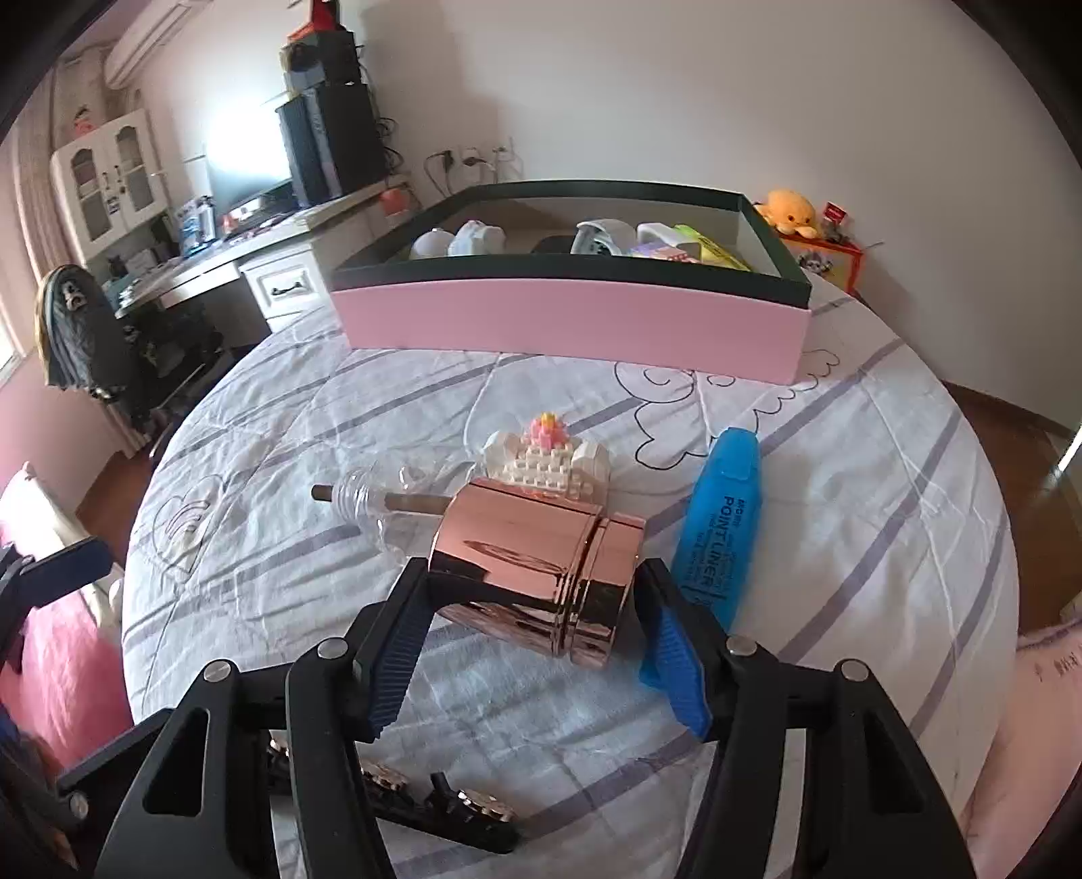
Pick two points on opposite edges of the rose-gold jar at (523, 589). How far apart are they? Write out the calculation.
Actual span ≈ 4.1 cm
Opposite edges: (508, 641), (553, 494)
Span in pixels = √((553 − 508)² + (641 − 494)²) = 154 px
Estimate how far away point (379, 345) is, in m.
0.259
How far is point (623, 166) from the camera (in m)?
1.005
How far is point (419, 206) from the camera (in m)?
1.195
